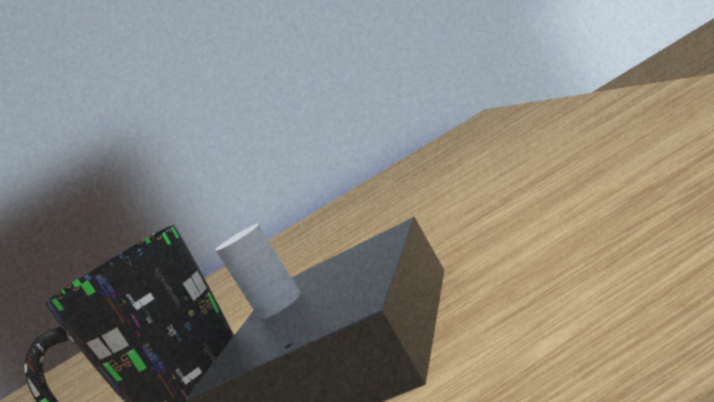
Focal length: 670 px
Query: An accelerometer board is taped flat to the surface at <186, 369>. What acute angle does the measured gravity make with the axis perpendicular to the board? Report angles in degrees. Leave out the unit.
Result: 85
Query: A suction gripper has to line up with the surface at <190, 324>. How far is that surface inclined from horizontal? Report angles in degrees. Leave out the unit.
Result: 85
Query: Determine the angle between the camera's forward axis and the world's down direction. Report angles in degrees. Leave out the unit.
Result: 81
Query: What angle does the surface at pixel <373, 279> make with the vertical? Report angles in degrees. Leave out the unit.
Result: 90
